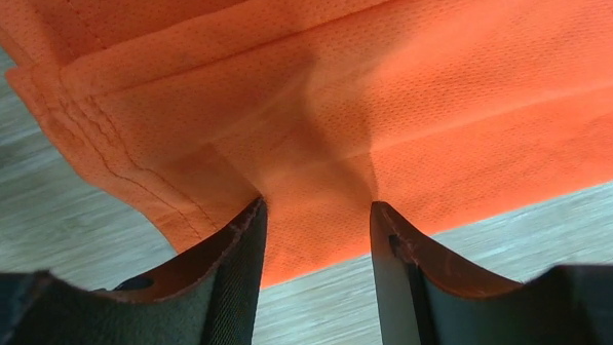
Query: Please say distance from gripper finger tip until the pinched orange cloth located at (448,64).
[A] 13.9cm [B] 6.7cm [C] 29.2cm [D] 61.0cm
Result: B
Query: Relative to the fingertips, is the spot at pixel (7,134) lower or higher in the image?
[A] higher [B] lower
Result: A
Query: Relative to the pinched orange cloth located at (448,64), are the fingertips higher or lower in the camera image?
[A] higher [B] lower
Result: B
